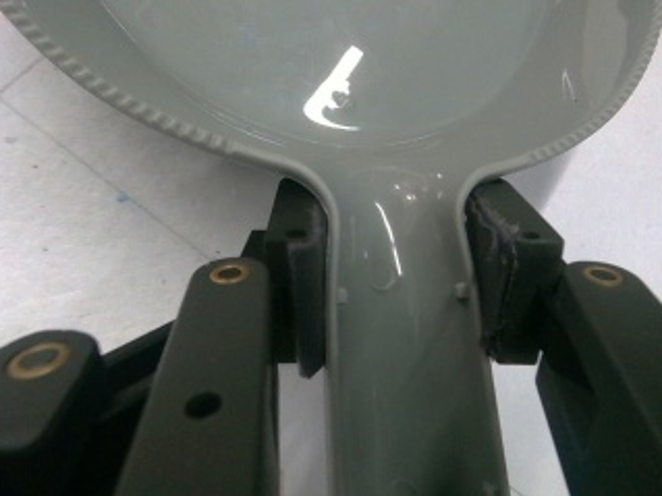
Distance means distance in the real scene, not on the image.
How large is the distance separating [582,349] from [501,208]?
0.102ft

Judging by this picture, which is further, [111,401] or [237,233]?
[237,233]

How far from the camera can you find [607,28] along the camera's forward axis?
4.65 inches

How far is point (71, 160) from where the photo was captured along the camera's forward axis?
4.96 inches

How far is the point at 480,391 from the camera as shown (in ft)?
0.272

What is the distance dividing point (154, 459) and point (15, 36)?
13.5 centimetres

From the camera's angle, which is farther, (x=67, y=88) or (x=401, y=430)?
(x=67, y=88)

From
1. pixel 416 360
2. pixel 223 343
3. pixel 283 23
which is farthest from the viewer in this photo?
pixel 283 23

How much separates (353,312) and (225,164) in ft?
0.217

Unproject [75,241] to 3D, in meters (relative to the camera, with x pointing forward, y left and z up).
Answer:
(0.122, 0.066, 0.002)

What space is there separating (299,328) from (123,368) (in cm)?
2.9

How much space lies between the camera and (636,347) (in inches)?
2.34

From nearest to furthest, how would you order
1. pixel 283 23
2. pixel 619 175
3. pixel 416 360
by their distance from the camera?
pixel 416 360 → pixel 283 23 → pixel 619 175

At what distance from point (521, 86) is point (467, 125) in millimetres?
21

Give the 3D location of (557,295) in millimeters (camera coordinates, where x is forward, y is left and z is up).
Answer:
(76, -39, -8)

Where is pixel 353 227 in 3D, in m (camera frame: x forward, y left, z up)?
(0.094, -0.005, 0.004)

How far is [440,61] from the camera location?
12.6 cm

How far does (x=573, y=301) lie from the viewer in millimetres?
71

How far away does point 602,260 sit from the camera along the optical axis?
143mm

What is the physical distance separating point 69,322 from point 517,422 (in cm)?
12.5

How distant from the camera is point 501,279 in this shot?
79 millimetres

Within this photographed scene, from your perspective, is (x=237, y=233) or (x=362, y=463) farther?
(x=237, y=233)

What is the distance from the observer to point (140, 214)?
0.126 meters
